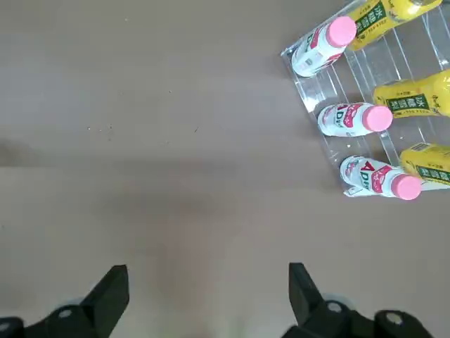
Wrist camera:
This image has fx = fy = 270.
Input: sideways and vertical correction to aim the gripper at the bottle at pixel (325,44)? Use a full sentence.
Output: Relative to where the gripper currently aims, the bottle at pixel (325,44) lies 0.160 metres right and 0.216 metres up.
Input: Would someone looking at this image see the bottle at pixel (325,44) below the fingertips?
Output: No.
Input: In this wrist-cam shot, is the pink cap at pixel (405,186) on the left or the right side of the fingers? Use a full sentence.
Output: From the hand's current position, the pink cap at pixel (405,186) is to the right.
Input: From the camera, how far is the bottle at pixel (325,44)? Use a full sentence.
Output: The bottle at pixel (325,44) lies at roughly 0.414 metres from the camera.
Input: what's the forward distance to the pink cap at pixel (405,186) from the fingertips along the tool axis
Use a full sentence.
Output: The forward offset of the pink cap at pixel (405,186) from the gripper's fingertips along the tool axis is 0.272 metres.
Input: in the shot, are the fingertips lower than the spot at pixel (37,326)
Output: No.
